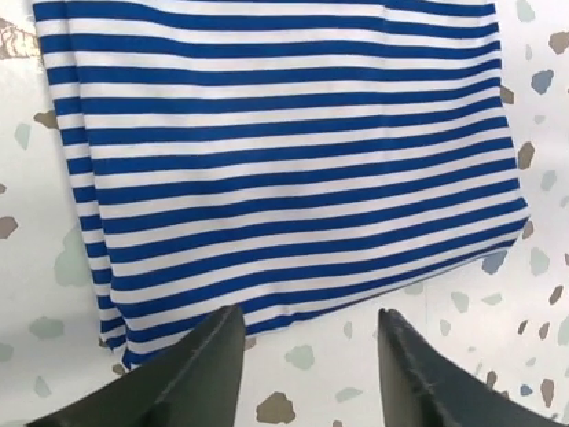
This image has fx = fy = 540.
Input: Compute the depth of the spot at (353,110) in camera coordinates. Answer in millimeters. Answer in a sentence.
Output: Relative to the camera, the spot at (353,110) sits at a depth of 218mm.
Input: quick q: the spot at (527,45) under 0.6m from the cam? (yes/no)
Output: Yes.
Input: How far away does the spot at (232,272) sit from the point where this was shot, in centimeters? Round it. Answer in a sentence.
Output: In this image, the depth of the spot at (232,272) is roughly 20cm.
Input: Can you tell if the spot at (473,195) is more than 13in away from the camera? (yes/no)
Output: No.
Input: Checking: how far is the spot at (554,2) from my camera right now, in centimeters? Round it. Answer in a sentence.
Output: The distance from the camera to the spot at (554,2) is 28cm.
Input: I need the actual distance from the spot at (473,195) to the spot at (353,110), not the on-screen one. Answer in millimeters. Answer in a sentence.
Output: The direct distance between the spot at (473,195) and the spot at (353,110) works out to 72mm.
